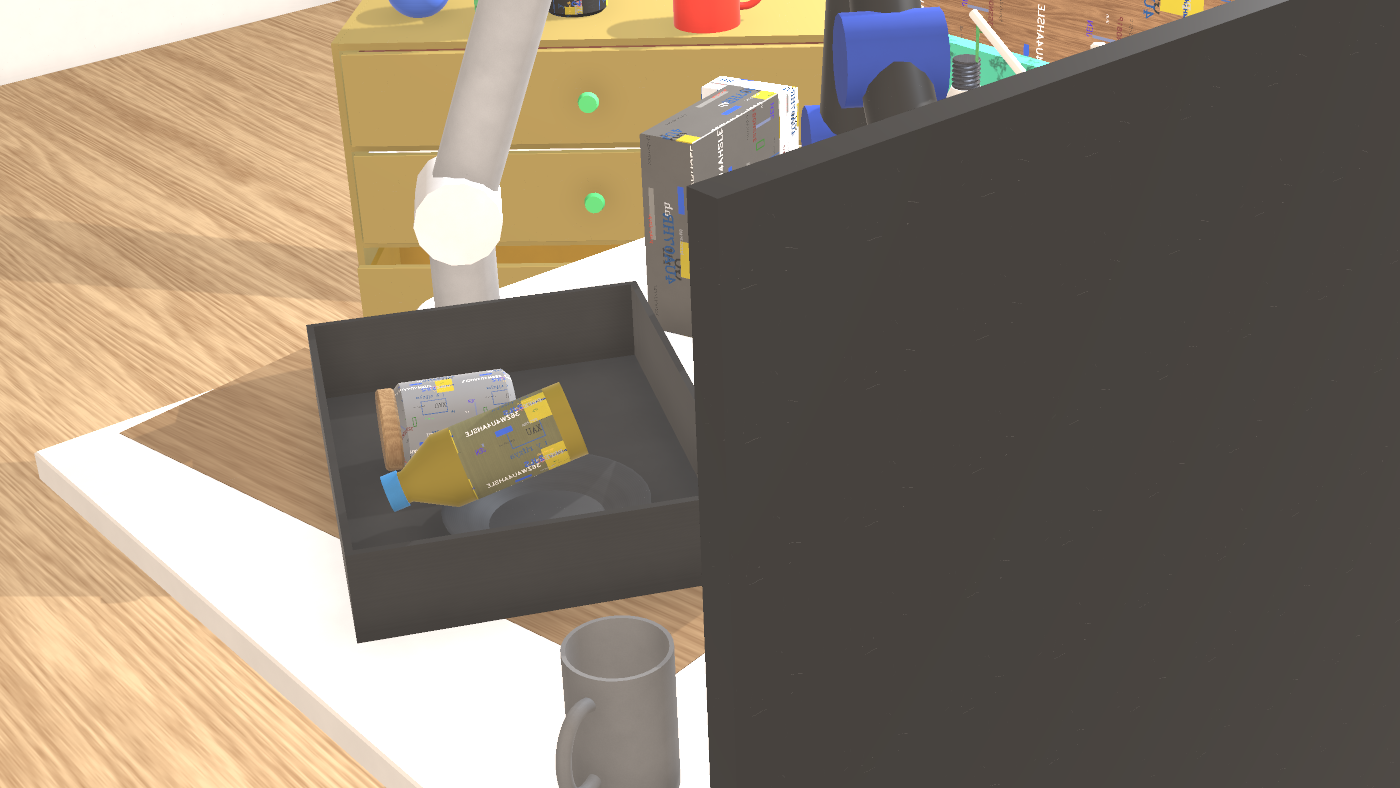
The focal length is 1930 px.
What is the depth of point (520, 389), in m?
1.746
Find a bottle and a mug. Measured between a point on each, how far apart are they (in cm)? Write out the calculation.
Bottle: at (489, 452), depth: about 149.6 cm
Mug: at (618, 712), depth: about 118.6 cm
Difference in the image plane: about 18.8 cm
Depth difference = 149.6 - 118.6 = 31.0 cm
Total distance = sqrt(difference in the image plane^2 + depth difference^2) = sqrt(18.8^2 + 31.0^2) = 36.3 cm
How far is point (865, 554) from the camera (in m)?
0.930
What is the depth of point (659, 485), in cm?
158.5
